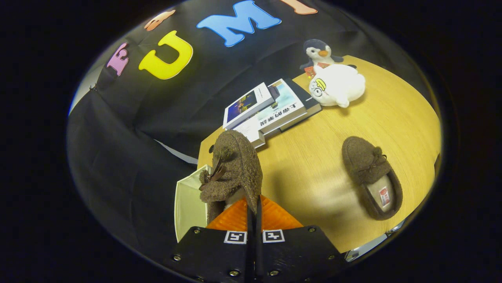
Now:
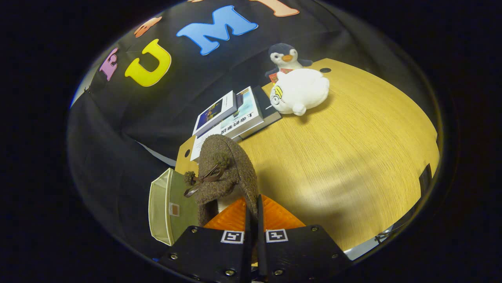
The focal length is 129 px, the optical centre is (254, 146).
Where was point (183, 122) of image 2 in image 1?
[206, 117]
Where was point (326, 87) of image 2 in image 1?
[363, 82]
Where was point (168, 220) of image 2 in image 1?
hidden
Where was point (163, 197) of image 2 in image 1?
[193, 198]
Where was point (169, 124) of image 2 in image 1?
[190, 119]
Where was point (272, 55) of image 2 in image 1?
[308, 49]
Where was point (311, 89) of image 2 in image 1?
[352, 83]
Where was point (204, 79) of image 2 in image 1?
[229, 71]
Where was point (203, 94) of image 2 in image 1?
[228, 87]
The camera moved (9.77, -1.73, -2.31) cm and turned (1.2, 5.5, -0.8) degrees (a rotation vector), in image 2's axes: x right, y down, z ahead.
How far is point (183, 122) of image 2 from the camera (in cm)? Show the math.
Same point in image 1: (206, 117)
Lens distortion: too large to triangulate
Estimated depth ≈ 76.7 cm
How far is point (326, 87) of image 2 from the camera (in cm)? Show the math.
Same point in image 1: (363, 82)
Lens distortion: too large to triangulate
Estimated depth ≈ 27.6 cm
